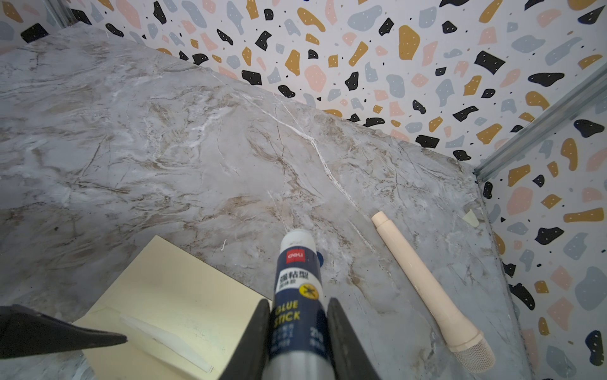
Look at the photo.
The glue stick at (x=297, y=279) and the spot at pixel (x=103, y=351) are 11.8 in apart.
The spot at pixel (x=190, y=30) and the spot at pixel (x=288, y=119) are 12.9 in apart.
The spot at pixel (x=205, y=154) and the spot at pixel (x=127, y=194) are 5.5 in apart.
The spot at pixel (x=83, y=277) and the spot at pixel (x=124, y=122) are 11.1 in apart.
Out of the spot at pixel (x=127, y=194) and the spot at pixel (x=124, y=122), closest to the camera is the spot at pixel (x=127, y=194).
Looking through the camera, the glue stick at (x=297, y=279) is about 3.9 in away.
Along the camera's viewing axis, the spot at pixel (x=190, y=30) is 21.1 in out.
